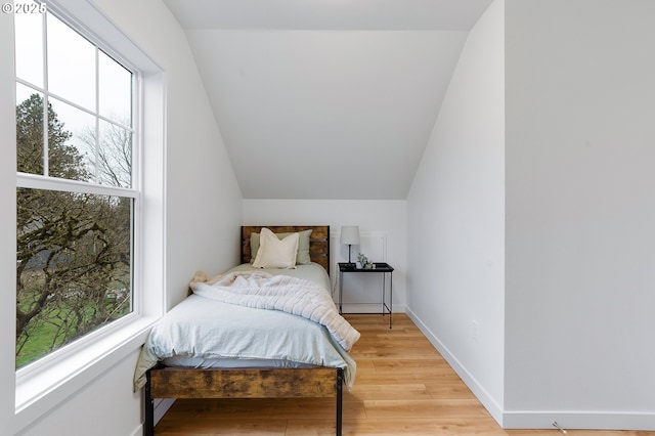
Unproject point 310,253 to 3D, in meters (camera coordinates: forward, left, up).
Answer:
(3.66, 0.19, -0.40)

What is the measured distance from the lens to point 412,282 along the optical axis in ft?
11.9

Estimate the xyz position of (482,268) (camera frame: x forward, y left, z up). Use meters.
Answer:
(2.04, -0.99, -0.32)

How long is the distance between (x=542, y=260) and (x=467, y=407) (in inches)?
39.4

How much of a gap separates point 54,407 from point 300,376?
991 millimetres

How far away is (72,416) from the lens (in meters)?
1.21

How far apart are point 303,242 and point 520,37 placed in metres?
2.52

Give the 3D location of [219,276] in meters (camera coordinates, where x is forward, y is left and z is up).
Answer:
(2.50, 0.84, -0.46)

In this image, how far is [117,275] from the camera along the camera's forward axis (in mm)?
1700

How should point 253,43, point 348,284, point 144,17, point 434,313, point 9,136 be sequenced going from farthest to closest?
1. point 348,284
2. point 434,313
3. point 253,43
4. point 144,17
5. point 9,136

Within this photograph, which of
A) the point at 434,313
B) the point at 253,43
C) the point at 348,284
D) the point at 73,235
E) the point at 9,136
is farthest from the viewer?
the point at 348,284

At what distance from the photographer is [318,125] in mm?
2947

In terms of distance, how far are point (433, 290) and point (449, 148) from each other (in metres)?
1.28

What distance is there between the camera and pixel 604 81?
178cm

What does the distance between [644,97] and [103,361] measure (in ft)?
9.99

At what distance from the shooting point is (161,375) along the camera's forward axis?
1.63 m

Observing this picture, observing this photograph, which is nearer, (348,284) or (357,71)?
(357,71)

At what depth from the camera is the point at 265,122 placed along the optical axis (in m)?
2.91

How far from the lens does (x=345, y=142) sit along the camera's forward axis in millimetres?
3117

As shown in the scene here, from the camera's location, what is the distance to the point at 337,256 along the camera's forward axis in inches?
150

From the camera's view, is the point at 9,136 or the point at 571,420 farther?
the point at 571,420

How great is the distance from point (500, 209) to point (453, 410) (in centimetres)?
124

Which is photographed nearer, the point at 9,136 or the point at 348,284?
the point at 9,136
